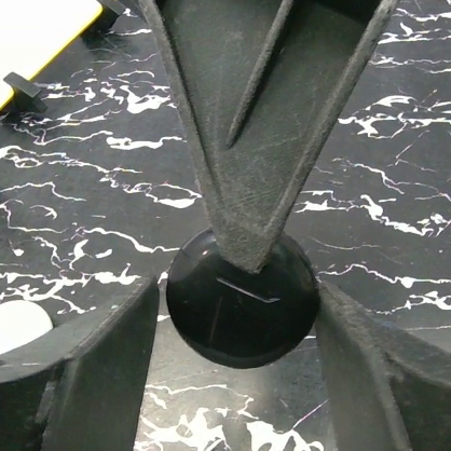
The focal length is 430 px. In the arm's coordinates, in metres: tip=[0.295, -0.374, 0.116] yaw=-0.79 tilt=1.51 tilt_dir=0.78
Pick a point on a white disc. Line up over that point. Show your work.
White disc: at (15, 323)
Where the gripper would land: (234, 292)
Offset right in the picture ≈ -0.146 m
Offset up in the picture ≈ 0.036 m (measured parallel to the ground, though from here the point appears below the landing spot)
Picture right, in the arm's axes = (cos(yaw), sin(yaw)) = (cos(-0.79), sin(-0.79)) = (0.704, -0.710)
Picture up, in the arm's axes = (-sin(yaw), cos(yaw)) = (0.710, 0.704)
Move = offset right * picture right + offset up * picture up = -0.146 * (0.704, -0.710) + 0.036 * (0.710, 0.704) = (-0.077, 0.129) m
Target = tip + move = (0.295, -0.374) + (-0.077, 0.129) = (0.218, -0.245) m
Length of the move = sqrt((-0.077)^2 + 0.129^2) = 0.150 m
Already lined up (within 0.02 m)? 0.150 >= 0.02, so no
